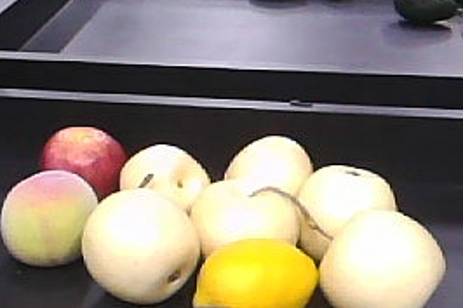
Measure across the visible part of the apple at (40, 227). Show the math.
Actual size ≈ 7.7 cm
Edges: (29, 263), (60, 170)
Apparent size = √((60 − 29)² + (263 − 170)²) = 98 px
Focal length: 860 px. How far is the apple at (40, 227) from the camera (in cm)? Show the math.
Depth = focal length × actual size / apparent size = 860 × 7.7 / 98 = 67.6 cm
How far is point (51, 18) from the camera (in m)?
1.342
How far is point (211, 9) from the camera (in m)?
1.416
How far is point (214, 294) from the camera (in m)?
0.573
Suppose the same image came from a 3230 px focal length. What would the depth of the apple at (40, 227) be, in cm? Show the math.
Depth = focal length × actual size / apparent size = 3230 × 7.7 / 98 = 253.8 cm
